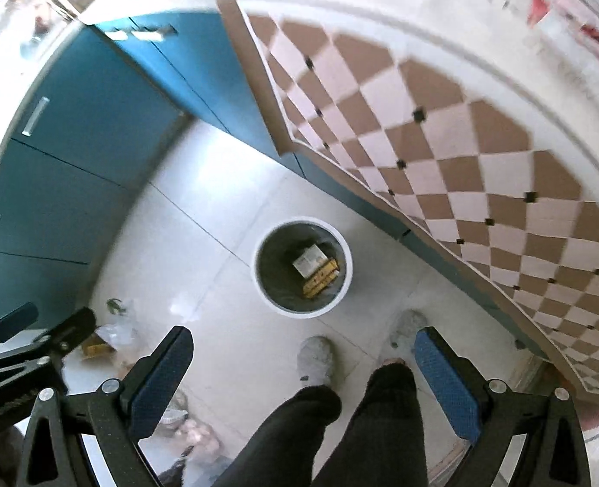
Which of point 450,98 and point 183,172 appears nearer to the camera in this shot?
point 450,98

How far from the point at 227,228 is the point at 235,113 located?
489mm

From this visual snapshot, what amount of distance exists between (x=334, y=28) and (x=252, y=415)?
110.7 centimetres

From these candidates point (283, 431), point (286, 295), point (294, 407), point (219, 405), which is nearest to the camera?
point (283, 431)

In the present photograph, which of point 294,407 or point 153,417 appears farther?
point 294,407

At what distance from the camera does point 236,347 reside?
0.90m

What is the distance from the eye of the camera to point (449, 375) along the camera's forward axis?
0.07 metres

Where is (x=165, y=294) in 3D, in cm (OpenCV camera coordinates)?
(-54.9, 20.6, 97.2)

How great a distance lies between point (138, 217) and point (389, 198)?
1.10 m

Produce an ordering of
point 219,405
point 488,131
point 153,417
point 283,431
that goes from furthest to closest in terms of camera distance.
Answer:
point 219,405
point 283,431
point 488,131
point 153,417

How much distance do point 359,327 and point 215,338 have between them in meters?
0.53

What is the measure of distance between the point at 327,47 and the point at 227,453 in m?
1.31

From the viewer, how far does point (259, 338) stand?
0.89 m

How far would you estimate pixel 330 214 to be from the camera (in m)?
0.88

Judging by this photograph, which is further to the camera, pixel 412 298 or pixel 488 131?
pixel 412 298

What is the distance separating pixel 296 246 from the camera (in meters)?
0.78

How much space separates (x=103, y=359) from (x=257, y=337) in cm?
87.8

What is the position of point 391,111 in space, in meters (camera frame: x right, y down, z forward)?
(0.078, -0.112, 0.194)

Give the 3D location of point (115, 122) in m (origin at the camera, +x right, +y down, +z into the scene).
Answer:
(-0.665, -0.441, 0.709)

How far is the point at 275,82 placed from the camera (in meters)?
0.26

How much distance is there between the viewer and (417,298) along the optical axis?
80.5 cm

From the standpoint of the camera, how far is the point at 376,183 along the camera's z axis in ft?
1.10

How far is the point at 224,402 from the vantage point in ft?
2.89
